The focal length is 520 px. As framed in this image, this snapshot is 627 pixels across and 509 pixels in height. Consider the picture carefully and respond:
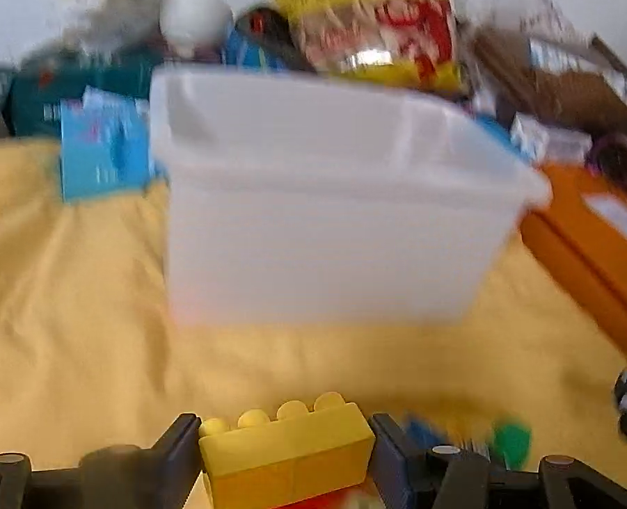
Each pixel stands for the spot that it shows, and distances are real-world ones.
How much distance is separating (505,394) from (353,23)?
19.50 inches

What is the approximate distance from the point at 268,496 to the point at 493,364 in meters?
0.288

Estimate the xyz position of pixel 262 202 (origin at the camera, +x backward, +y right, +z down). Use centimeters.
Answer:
(-29.1, -2.9, -3.0)

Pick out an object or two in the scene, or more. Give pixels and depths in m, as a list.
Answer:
- translucent white plastic bin [326, 205]: 0.302 m
- yellow building brick [288, 459]: 0.126 m
- white ball [195, 14]: 0.595 m
- yellow-and-red snack bag [368, 10]: 0.622 m
- yellow cloth [20, 316]: 0.308 m
- orange box [618, 261]: 0.438 m

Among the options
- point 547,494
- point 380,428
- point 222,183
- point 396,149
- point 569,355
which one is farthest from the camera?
point 396,149

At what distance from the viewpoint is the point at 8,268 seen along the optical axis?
340 millimetres

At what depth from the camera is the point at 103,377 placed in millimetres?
280

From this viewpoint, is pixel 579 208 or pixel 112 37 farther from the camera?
pixel 112 37

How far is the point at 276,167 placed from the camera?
0.888 ft

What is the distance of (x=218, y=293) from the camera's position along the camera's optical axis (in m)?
0.329

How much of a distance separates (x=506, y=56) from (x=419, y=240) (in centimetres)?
37.7

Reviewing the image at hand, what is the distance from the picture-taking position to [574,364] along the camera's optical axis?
38.9 cm

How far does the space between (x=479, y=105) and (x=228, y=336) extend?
0.500m

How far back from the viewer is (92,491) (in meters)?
0.076

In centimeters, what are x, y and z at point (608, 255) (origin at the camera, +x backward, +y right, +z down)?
(-45.1, 28.9, -0.6)

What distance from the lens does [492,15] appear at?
670 millimetres

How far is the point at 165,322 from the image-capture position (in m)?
0.338
